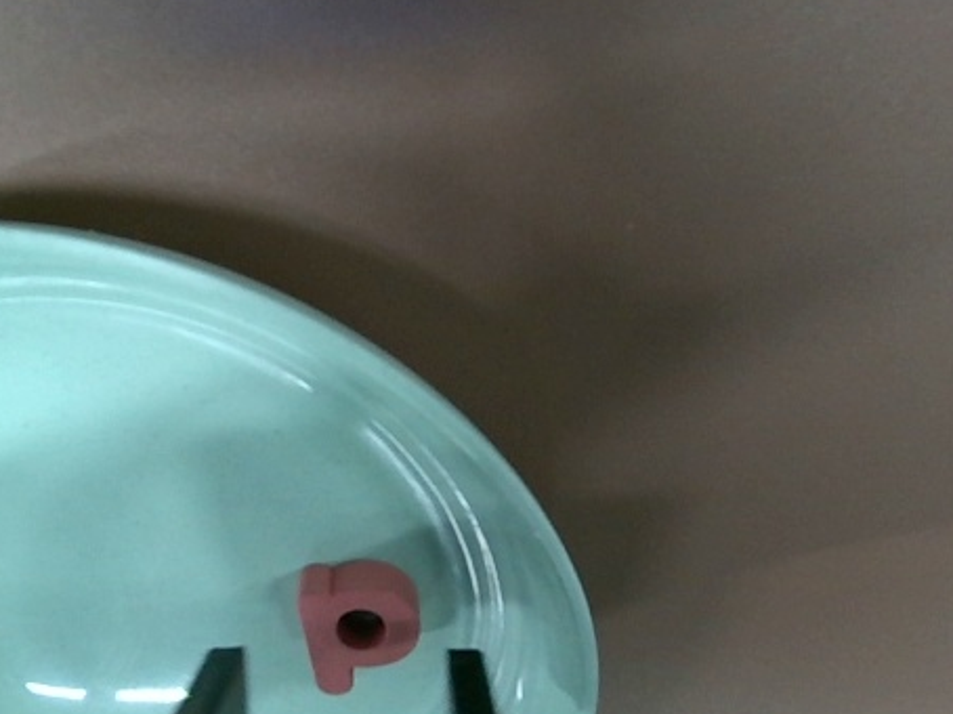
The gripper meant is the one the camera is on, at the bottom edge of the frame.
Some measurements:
The plate at <36, 465> is located 76 mm from the end effector's fingertips.
